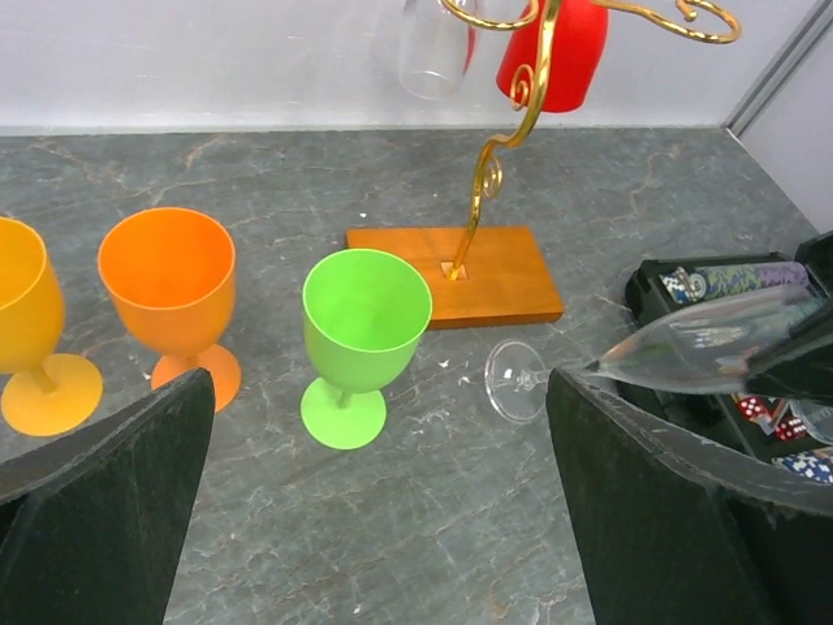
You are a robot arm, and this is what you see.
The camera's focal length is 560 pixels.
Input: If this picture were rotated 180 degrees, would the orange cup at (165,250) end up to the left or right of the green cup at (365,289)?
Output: right
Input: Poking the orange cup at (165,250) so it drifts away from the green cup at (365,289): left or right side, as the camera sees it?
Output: right
